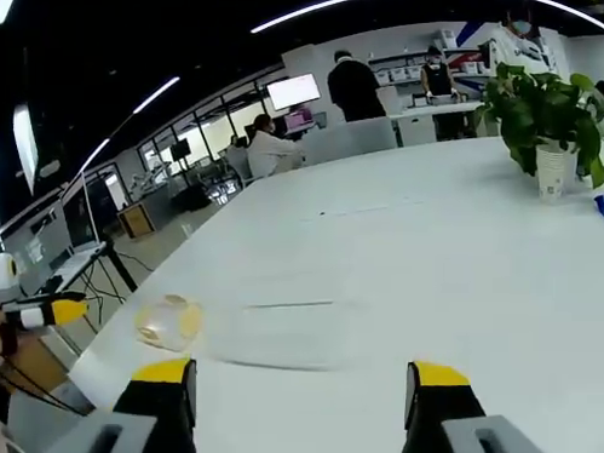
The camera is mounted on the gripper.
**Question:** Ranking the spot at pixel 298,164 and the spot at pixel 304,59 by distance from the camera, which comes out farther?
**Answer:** The spot at pixel 304,59

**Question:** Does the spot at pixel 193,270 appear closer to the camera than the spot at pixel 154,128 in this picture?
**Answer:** Yes

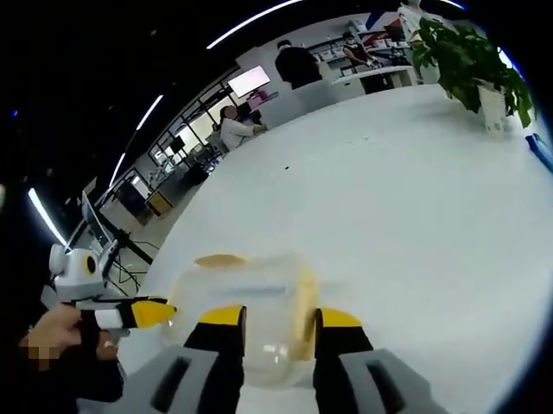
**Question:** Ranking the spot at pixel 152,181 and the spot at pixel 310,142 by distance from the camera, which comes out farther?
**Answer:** The spot at pixel 152,181

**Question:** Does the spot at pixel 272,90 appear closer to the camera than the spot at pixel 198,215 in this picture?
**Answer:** No

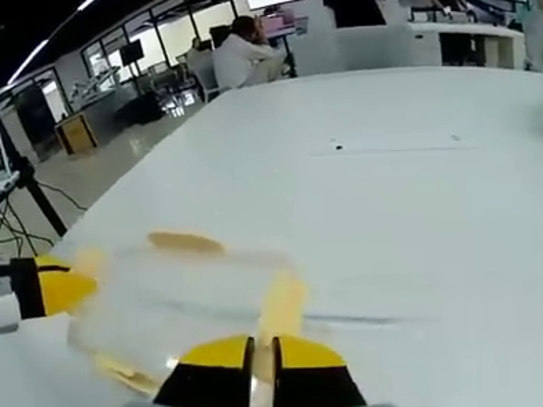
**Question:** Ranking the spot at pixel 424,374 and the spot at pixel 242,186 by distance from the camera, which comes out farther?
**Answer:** The spot at pixel 242,186

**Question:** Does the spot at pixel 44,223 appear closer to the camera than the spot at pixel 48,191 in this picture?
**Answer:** Yes

